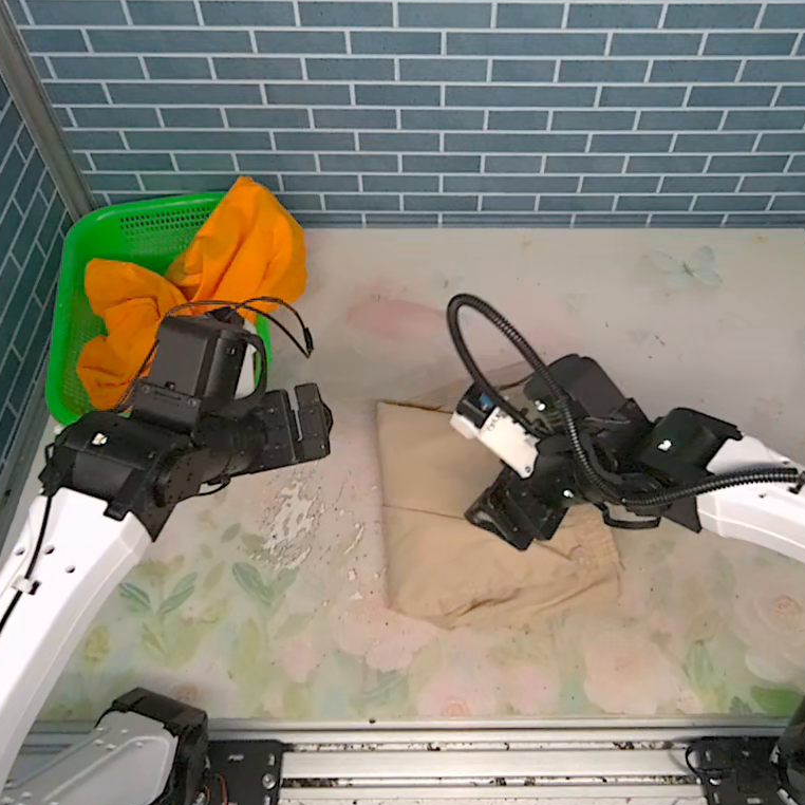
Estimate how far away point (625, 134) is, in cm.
115.0
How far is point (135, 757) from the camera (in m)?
0.60
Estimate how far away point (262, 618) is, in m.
0.85
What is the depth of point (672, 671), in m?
0.83
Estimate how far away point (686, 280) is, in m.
1.19
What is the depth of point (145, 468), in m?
0.49
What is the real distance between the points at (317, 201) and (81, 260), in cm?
36.3
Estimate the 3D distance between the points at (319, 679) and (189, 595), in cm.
18.0
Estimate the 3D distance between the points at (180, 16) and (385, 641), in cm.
80.5
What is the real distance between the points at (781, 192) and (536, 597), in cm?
77.0
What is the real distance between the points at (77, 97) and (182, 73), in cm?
16.4
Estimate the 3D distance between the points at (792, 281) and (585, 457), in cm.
75.1
